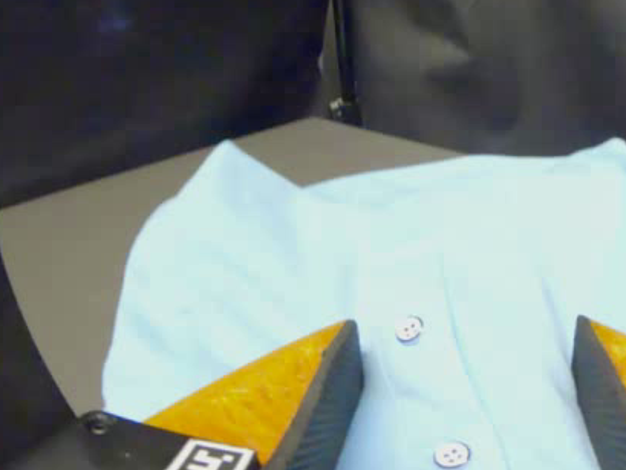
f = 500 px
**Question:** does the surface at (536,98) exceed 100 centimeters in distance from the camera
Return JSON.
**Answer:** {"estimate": false}

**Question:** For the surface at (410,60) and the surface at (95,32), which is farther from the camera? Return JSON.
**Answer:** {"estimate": "surface at (410,60)"}

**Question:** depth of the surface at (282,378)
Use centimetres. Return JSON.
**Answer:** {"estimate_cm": 12.4}

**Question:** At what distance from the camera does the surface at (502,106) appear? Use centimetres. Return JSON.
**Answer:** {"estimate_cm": 45.6}

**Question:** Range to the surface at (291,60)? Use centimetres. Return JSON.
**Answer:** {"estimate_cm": 49.6}

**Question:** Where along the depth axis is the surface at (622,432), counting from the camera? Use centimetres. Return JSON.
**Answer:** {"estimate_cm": 8.6}

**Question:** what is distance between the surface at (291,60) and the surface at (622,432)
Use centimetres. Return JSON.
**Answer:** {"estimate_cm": 49.2}

